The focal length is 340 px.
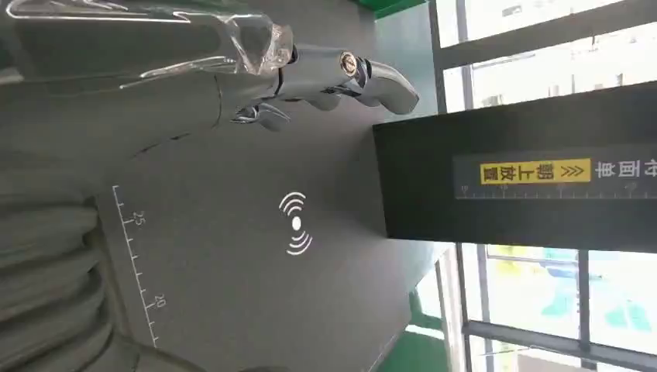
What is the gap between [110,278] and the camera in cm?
18.7

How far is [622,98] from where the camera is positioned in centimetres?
30.0

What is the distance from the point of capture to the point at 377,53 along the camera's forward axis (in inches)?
18.99

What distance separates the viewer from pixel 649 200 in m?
0.301
